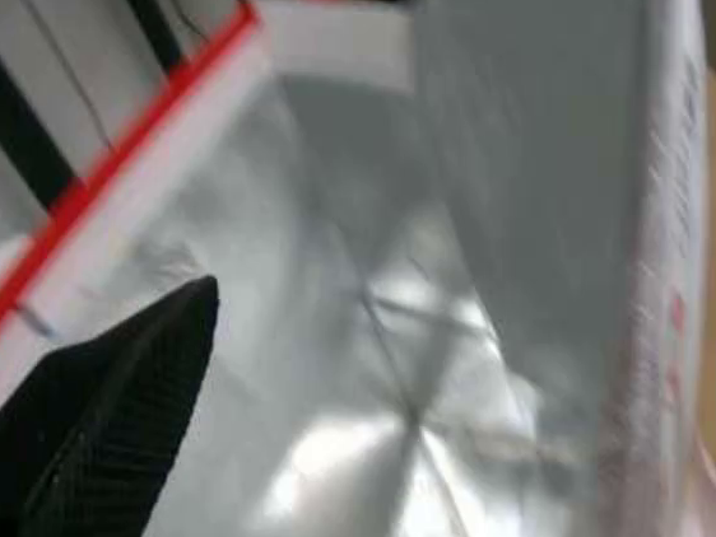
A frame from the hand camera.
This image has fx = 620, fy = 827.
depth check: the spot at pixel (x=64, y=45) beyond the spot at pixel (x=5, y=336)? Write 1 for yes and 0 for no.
1
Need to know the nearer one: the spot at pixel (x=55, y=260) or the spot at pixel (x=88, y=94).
The spot at pixel (x=55, y=260).
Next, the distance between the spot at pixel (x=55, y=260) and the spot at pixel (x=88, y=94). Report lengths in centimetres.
90.2 centimetres.
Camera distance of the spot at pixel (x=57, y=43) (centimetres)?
99.4 centimetres.
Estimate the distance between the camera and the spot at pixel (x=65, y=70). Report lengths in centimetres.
100.5 centimetres.
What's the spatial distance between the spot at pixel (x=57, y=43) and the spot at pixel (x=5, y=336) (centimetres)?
89.4 centimetres.
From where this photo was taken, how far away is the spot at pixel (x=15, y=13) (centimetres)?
92.4 centimetres.
